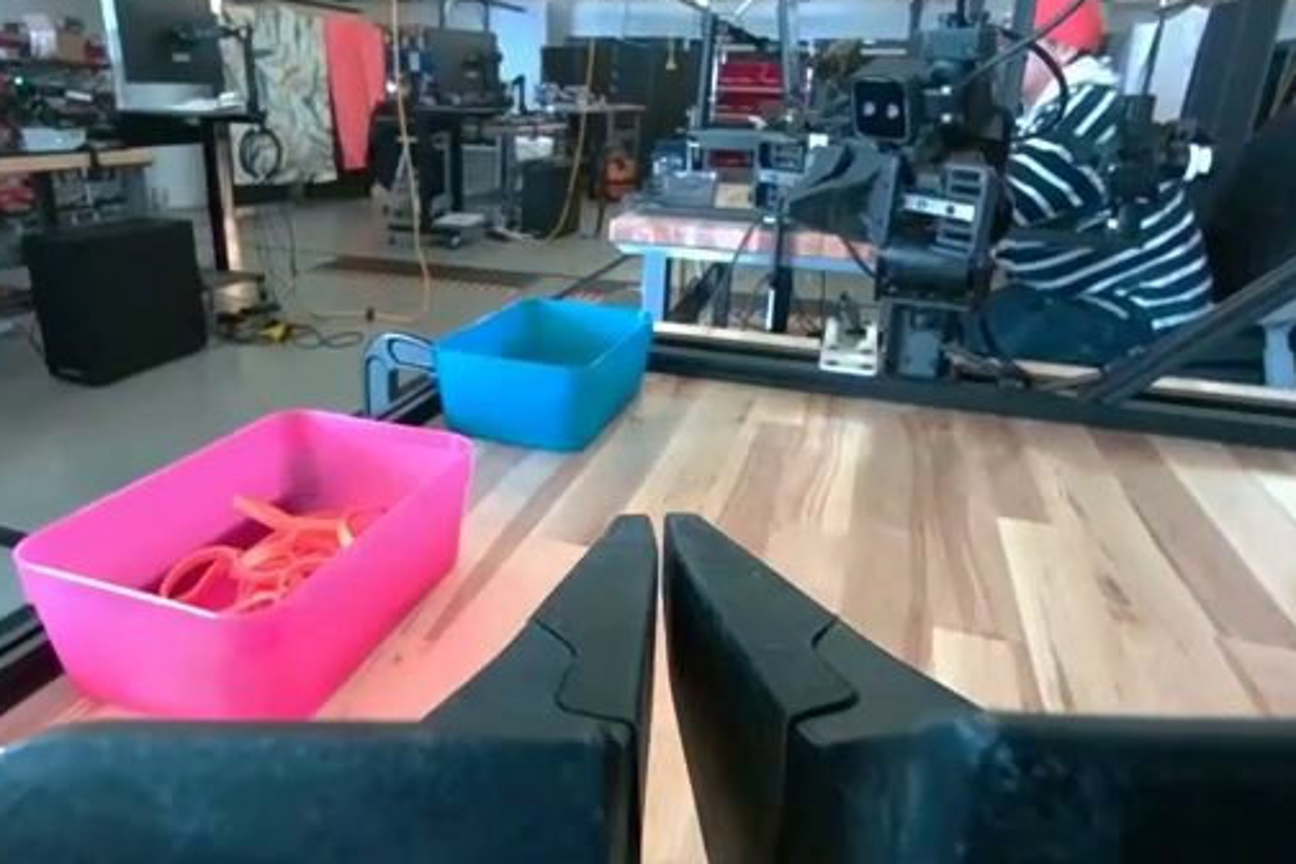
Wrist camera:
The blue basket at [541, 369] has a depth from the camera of 576 mm.
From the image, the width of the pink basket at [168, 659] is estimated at 193 mm.
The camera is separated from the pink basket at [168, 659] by 310 mm.
